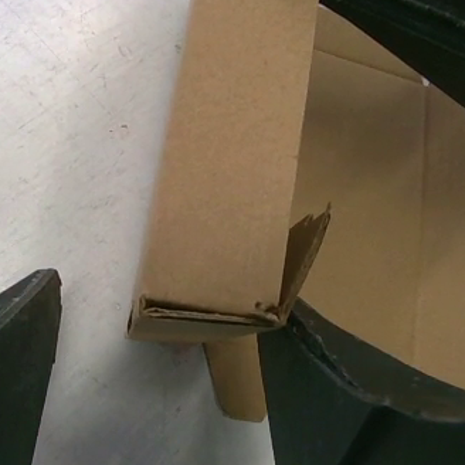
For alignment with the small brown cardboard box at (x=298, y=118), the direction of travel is right.
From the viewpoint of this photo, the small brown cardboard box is 112 mm away.
